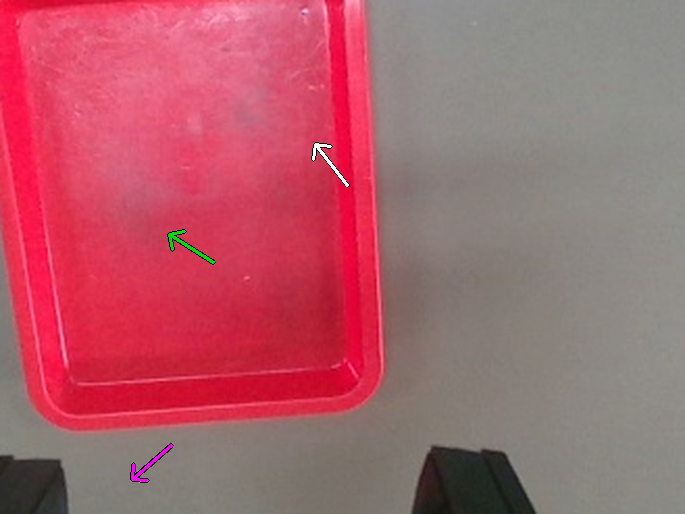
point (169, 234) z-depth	591 mm
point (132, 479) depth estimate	648 mm
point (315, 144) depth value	580 mm
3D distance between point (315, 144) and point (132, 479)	307 mm
